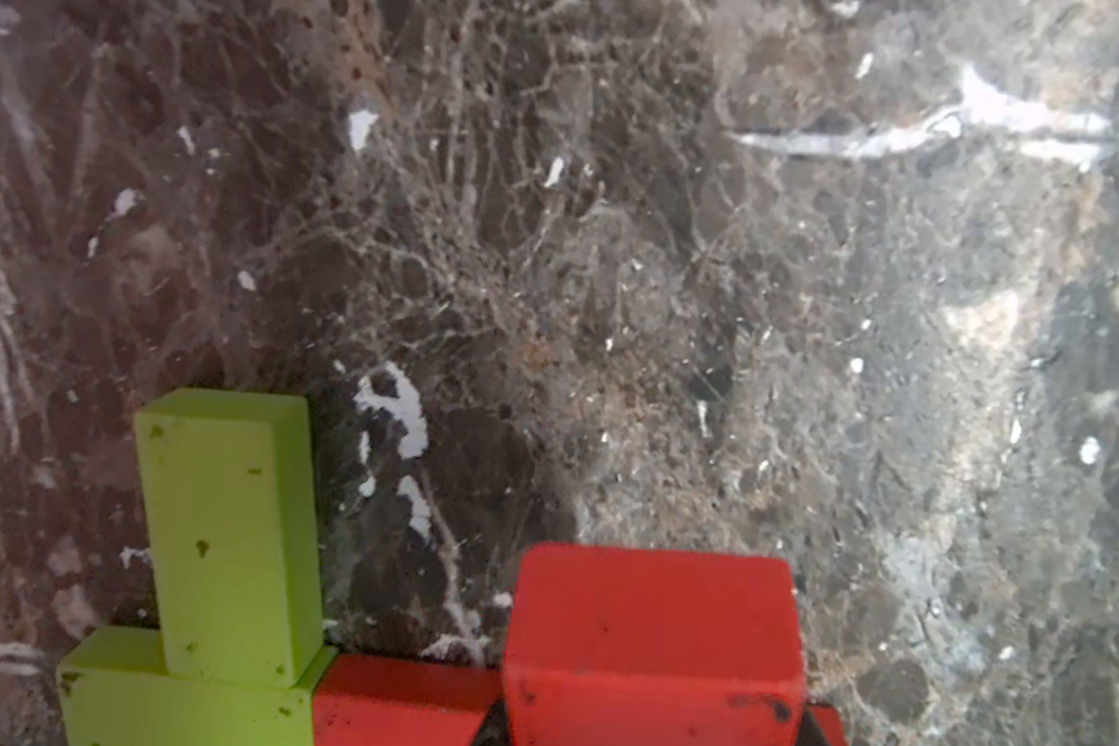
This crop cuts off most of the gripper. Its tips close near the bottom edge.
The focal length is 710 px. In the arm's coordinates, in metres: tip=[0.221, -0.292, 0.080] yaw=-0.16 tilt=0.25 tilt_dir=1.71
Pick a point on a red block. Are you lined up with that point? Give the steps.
Red block: at (641, 612)
Going straight down, the gripper lands at: (646, 728)
Offset right in the image ≈ 0.000 m
Offset up in the image ≈ 0.025 m
Image right, in the arm's axes = (cos(yaw), sin(yaw)) = (cos(-0.16), sin(-0.16)) = (0.987, -0.159)
Image up, in the arm's axes = (-sin(yaw), cos(yaw)) = (0.159, 0.987)
Move = offset right × image right + offset up × image up = 0.000 × (0.987, -0.159) + 0.025 × (0.159, 0.987) = (0.004, 0.025) m
Goal = tip + move = (0.221, -0.292) + (0.004, 0.025) = (0.225, -0.267) m
Distance to move = √(0.004² + 0.025²) = 0.025 m
Lined up (within 0.02 m)? 0.025 ≥ 0.02, so no
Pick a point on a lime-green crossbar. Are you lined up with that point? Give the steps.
Lime-green crossbar: at (233, 525)
Going straight down, the gripper lands at: (646, 728)
Offset right in the image ≈ -0.092 m
Offset up in the image ≈ -0.001 m
Image right, in the arm's axes = (cos(yaw), sin(yaw)) = (cos(-0.16), sin(-0.16)) = (0.987, -0.159)
Image up, in the arm's axes = (-sin(yaw), cos(yaw)) = (0.159, 0.987)
Move = offset right × image right + offset up × image up = -0.092 × (0.987, -0.159) + (-0.001) × (0.159, 0.987) = (-0.091, 0.014) m
Goal = tip + move = (0.221, -0.292) + (-0.091, 0.014) = (0.130, -0.278) m
Distance to move = √((-0.091)² + 0.014²) = 0.092 m
Lined up (within 0.02 m)? 0.092 ≥ 0.02, so no
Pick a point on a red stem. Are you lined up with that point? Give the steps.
Red stem: at (394, 733)
Going straight down, the gripper lands at: (646, 728)
Offset right in the image ≈ -0.062 m
Offset up in the image ≈ -0.049 m
Image right, in the arm's axes = (cos(yaw), sin(yaw)) = (cos(-0.16), sin(-0.16)) = (0.987, -0.159)
Image up, in the arm's axes = (-sin(yaw), cos(yaw)) = (0.159, 0.987)
Move = offset right × image right + offset up × image up = -0.062 × (0.987, -0.159) + (-0.049) × (0.159, 0.987) = (-0.069, -0.039) m
Goal = tip + move = (0.221, -0.292) + (-0.069, -0.039) = (0.152, -0.331) m
Distance to move = √((-0.069)² + (-0.039)²) = 0.079 m
Lined up (within 0.02 m)? 0.079 ≥ 0.02, so no
